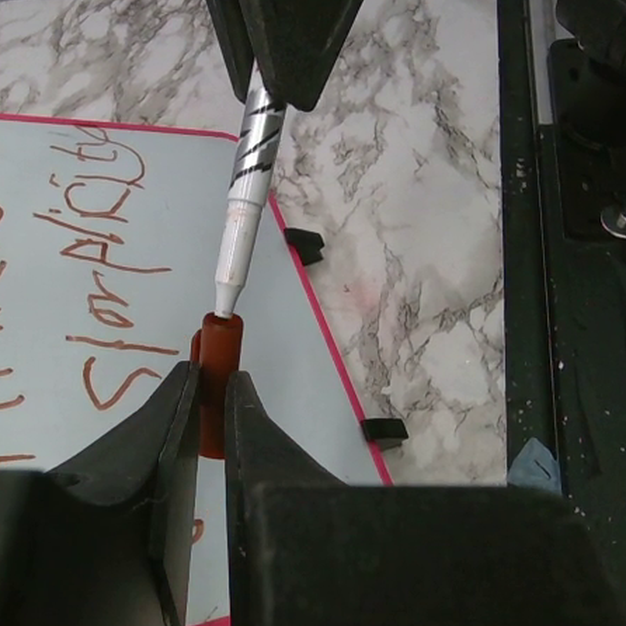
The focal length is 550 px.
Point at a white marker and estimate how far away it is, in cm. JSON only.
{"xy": [264, 114], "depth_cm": 13.2}
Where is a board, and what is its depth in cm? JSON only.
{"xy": [21, 285], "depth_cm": 31.3}
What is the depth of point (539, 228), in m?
0.397
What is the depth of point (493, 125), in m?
0.444
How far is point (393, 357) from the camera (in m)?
0.373
